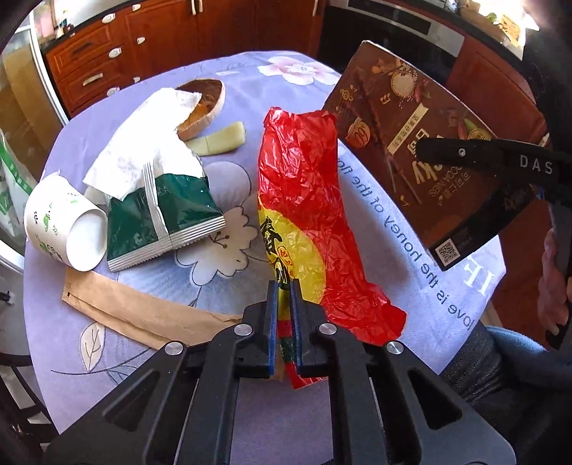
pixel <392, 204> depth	19.2 centimetres
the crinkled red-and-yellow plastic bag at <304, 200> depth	15.2 centimetres
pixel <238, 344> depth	7.1 centimetres
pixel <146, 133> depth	15.1 centimetres
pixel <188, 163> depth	16.2 centimetres
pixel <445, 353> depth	12.3 centimetres
